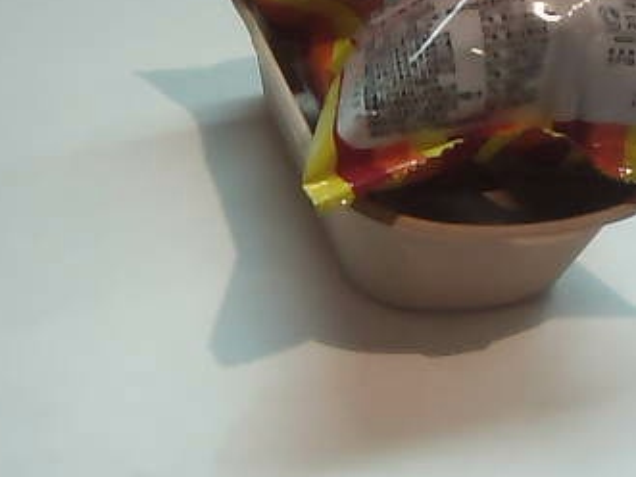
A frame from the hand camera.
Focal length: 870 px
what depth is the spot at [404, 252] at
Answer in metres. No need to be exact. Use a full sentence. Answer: In camera coordinates, the spot at [404, 252] has a depth of 0.26 metres.
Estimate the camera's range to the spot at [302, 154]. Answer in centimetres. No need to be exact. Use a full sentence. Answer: In camera coordinates, the spot at [302, 154] has a depth of 28 centimetres.
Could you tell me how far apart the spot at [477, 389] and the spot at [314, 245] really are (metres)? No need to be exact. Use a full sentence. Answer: A string stretched from the spot at [477, 389] to the spot at [314, 245] would measure 0.08 metres.
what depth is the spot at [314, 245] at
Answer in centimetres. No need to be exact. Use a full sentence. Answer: The distance from the camera to the spot at [314, 245] is 31 centimetres.
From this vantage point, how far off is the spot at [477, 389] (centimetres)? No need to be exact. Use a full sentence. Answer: The spot at [477, 389] lies at roughly 27 centimetres from the camera.
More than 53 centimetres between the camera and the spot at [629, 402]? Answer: No.
